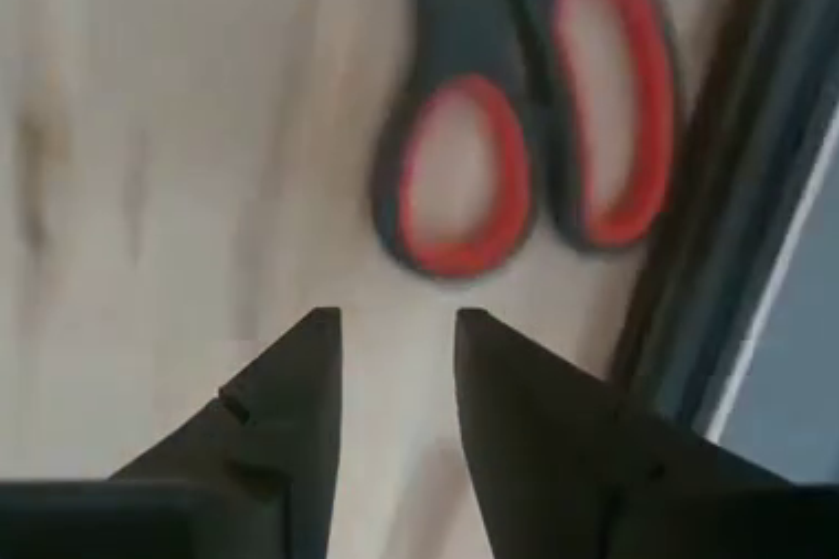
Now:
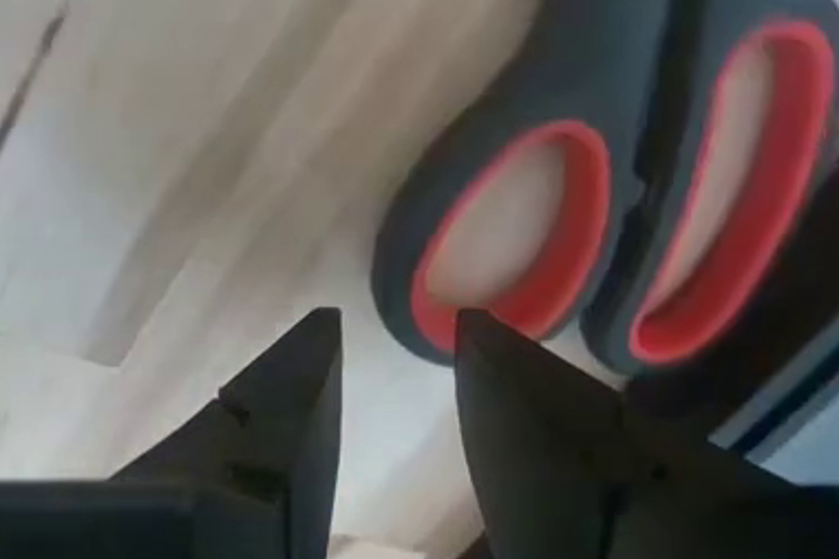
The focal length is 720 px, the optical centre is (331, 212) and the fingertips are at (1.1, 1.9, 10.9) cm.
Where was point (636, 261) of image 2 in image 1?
[566, 165]
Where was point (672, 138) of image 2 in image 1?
[545, 67]
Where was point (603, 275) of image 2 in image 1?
[546, 179]
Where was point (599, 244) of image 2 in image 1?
[527, 161]
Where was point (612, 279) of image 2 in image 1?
[556, 180]
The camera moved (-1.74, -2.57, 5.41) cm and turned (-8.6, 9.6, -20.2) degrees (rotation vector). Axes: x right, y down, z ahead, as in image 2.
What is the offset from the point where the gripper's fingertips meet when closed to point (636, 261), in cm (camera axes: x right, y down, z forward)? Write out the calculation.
Match in image 1: (566, 165)
Lens distortion: small
Corrected for the turn = (566, 165) rotated by (8.6, -9.6, 20.2) degrees = (463, 123)
Disparity in x = 463 - 636 = -173 px
Pixels from centre = 463 - 331 = 132 px
Depth = (focal length * move right - pixels from centre * move ahead) / disparity = (720 * (-1.74) - 132 * 5.41) / (-173) = (-1252.8 - 714.12) / (-173) = -1966.92 / (-173) = 11.4 cm
Right of the camera = (x - centre x) * depth / focal length = (636 - 331) * 11.4 / 720 = 4.8 cm
Down from the camera = (y - centre y) * depth / focal length = (261 - 212) * 11.4 / 720 = 0.8 cm
Offset = (right, down, depth) - fingertips = (4.8, 0.8, 11.4) - (1.1, 1.9, 10.9) = (3.7, -1.1, 0.5) cm
Between the fingers? maybe
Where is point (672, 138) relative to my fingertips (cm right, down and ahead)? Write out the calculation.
Match in image 1: (545, 67)
Lens distortion: small
Corrected for the turn = (545, 67) rotated by (8.6, -9.6, 20.2) degrees = (481, 24)
Disparity in x = 481 - 672 = -191 px
Pixels from centre = 481 - 331 = 150 px
Depth = (focal length * move right - pixels from centre * move ahead) / disparity = (720 * (-1.74) - 150 * 5.41) / (-191) = (-1252.8 - 811.5) / (-191) = -2064.3 / (-191) = 10.8 cm
Right of the camera = (x - centre x) * depth / focal length = (672 - 331) * 10.8 / 720 = 5.1 cm
Down from the camera = (y - centre y) * depth / focal length = (138 - 212) * 10.8 / 720 = -1.1 cm
Offset = (right, down, depth) - fingertips = (5.1, -1.1, 10.8) - (1.1, 1.9, 10.9) = (4.0, -3.0, -0.1) cm
Between the fingers? no
